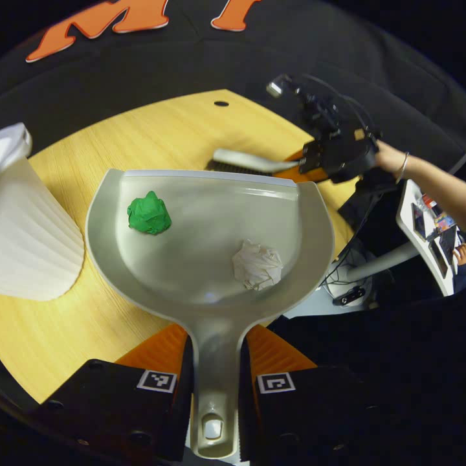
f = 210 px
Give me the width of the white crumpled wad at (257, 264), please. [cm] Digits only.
4.3
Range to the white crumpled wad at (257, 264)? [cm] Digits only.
16.0
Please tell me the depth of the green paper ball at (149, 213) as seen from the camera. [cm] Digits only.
15.8
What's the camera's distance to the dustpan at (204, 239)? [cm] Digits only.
17.2
